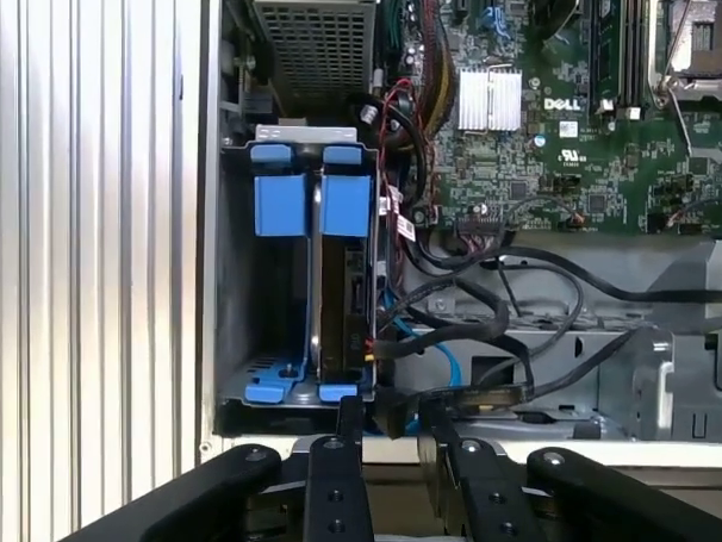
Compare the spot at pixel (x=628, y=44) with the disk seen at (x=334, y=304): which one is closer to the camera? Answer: the disk seen at (x=334, y=304)
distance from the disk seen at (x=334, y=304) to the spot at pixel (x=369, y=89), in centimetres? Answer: roughly 15.8 cm
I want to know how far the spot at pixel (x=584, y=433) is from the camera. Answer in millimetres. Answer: roughly 235 mm
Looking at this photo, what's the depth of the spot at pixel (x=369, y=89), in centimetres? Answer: roughly 30.3 cm
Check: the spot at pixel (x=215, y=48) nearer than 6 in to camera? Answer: no
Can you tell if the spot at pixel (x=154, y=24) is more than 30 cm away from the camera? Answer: yes
